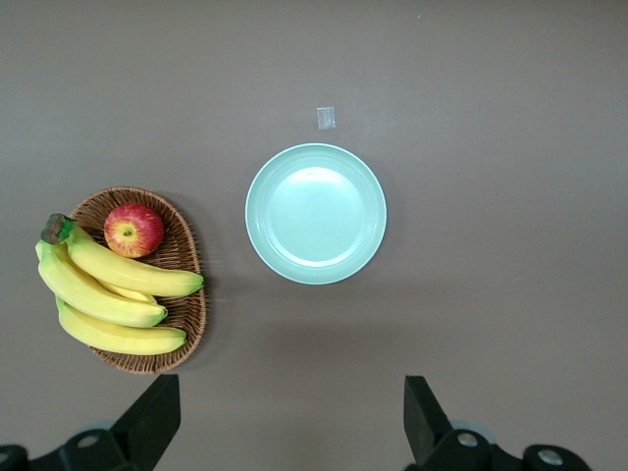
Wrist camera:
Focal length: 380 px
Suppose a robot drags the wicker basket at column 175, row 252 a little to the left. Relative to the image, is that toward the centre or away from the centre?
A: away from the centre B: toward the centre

A: away from the centre

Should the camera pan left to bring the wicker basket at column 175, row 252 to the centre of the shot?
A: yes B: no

A: yes

